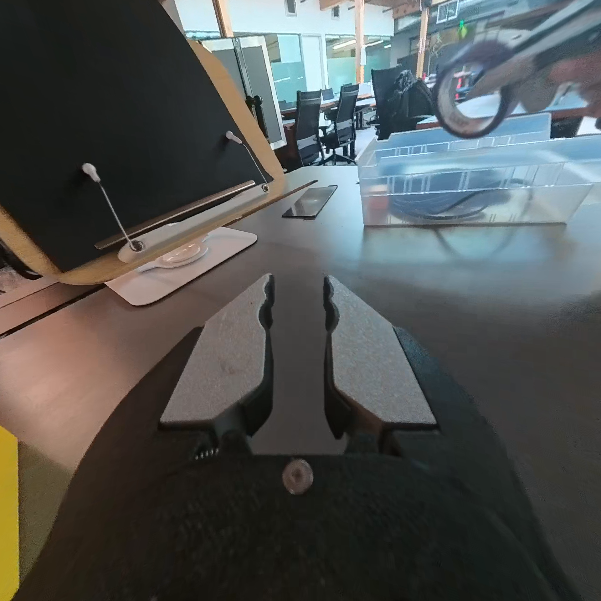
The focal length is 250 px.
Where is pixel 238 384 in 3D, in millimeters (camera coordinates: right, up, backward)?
(-18, -24, -73)

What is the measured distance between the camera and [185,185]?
1.010 feet

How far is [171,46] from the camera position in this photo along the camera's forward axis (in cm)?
33.2

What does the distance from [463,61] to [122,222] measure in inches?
15.89

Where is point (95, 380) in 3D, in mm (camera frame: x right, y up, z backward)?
(-199, -78, -245)

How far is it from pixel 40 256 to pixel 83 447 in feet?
0.55

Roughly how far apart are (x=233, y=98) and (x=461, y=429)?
47.9 cm

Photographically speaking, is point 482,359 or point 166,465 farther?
point 482,359

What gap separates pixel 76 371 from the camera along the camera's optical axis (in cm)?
26.0

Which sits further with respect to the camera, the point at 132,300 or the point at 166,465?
the point at 132,300

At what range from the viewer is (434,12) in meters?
4.88

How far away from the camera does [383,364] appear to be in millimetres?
79

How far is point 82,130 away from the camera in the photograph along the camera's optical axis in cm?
25.6

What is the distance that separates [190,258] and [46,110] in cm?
21.3

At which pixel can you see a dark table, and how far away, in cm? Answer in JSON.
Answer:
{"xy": [455, 309], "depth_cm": 24.5}

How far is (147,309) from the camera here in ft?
1.08

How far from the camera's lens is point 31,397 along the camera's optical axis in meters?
0.24

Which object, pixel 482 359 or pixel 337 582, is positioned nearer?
pixel 337 582

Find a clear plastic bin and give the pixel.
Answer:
(471, 188)
